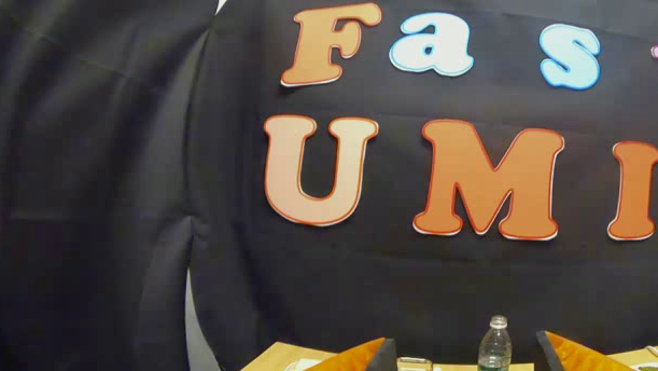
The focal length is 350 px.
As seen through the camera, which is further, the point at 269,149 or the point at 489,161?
the point at 269,149

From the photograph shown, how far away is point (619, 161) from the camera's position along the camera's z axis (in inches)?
26.01

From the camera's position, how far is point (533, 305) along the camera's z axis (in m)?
0.73

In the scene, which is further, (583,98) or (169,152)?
(169,152)

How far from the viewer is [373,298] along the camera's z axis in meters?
0.86

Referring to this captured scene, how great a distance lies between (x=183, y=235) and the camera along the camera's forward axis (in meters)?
0.94

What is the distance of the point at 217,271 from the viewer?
961mm

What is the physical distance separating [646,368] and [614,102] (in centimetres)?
81.4

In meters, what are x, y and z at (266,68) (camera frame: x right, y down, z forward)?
(-0.211, -0.384, 0.983)

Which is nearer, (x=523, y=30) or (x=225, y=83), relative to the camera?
(x=523, y=30)

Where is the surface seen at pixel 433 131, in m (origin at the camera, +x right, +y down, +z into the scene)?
(0.257, -0.155, 0.821)

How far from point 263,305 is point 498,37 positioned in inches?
43.63

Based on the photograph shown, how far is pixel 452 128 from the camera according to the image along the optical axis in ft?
2.65

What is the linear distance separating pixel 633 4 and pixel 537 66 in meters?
0.51

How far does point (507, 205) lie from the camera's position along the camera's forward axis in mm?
762

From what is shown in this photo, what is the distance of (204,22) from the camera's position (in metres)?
1.03

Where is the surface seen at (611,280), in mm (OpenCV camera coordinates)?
(716, 314, 654)

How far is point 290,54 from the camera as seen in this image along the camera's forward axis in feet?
3.16

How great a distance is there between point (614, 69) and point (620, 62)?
4.4 centimetres

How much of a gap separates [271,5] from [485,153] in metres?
0.87

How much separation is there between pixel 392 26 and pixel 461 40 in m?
0.20
